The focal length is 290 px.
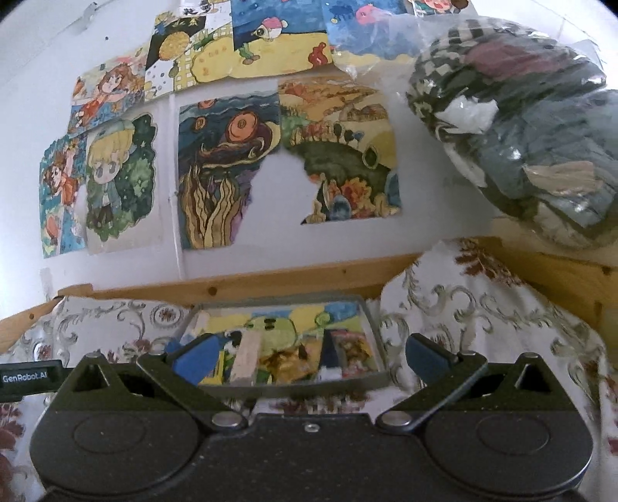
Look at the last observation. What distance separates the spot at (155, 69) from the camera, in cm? 56.5
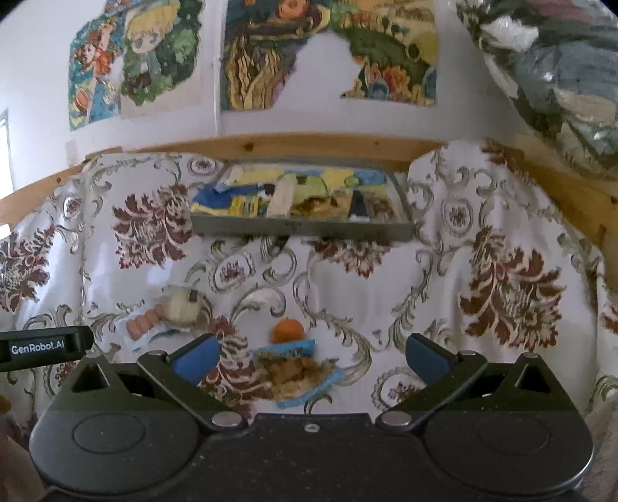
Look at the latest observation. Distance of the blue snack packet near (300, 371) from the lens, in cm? 28.3
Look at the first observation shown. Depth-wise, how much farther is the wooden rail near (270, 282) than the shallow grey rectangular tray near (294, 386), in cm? 23.5
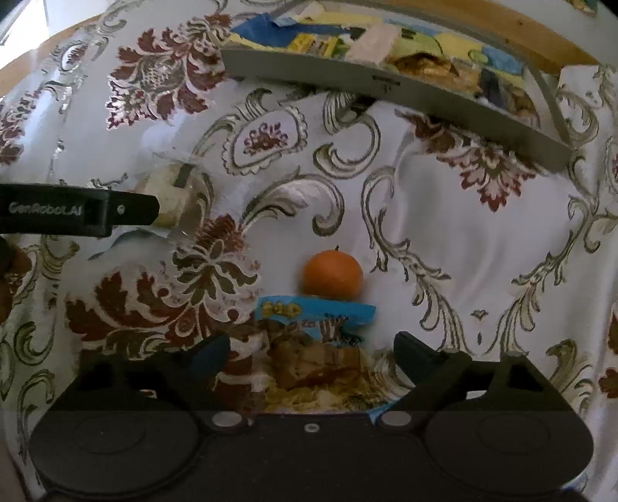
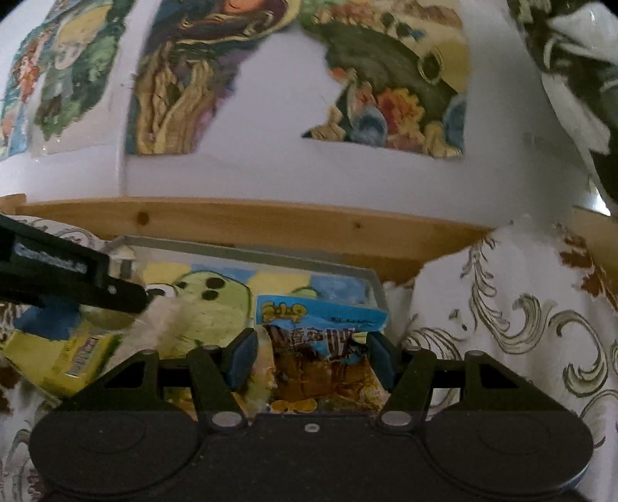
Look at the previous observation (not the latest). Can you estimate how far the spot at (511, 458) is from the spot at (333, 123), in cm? 25.5
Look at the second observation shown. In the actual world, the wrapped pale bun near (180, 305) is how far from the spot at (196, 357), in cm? 25.2
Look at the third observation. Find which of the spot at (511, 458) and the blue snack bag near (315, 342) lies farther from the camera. blue snack bag near (315, 342)
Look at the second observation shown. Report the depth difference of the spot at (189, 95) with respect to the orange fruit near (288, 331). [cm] 26.6
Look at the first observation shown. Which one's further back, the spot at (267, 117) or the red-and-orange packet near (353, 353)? spot at (267, 117)
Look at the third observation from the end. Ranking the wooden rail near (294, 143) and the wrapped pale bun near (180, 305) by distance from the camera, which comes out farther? wooden rail
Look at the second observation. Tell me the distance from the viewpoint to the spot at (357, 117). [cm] 62.1
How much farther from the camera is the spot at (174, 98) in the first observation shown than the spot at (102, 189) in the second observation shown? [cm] 17.8
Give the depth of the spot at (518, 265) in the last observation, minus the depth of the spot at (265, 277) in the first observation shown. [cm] -38.1
